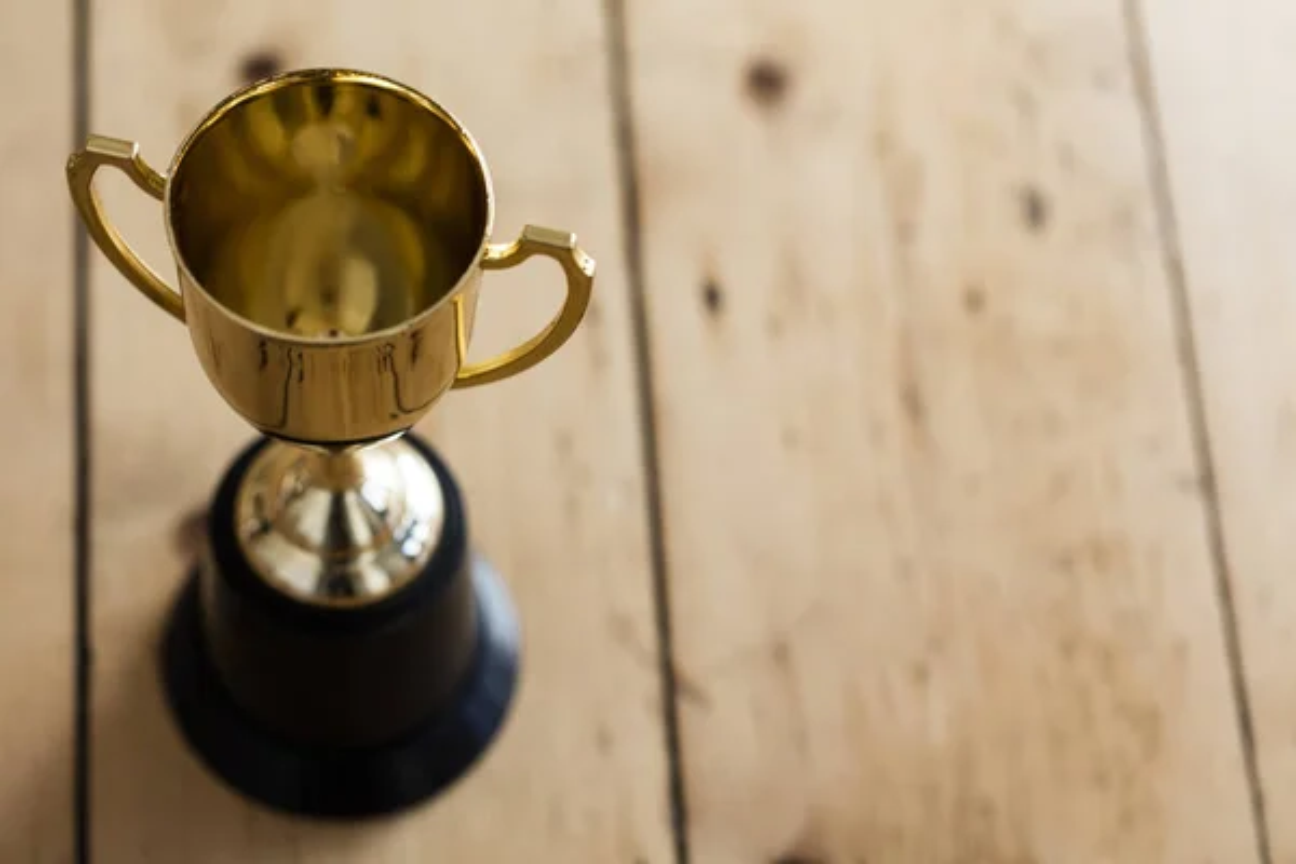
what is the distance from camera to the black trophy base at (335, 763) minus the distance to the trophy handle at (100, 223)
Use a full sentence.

The difference in camera distance, the black trophy base at (335, 763) minus the trophy handle at (100, 223), is 10.4 cm.

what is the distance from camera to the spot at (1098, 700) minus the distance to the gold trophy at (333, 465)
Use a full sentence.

The difference in camera distance, the spot at (1098, 700) minus the gold trophy at (333, 465), is 8.1 cm.

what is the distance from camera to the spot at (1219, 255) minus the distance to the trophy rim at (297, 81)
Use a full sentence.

The difference in camera distance, the spot at (1219, 255) minus the trophy rim at (297, 81), is 17.4 cm.

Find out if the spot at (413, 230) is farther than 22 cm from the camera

Yes

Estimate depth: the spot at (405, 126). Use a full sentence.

The camera sees the spot at (405, 126) at a depth of 46.6 cm.

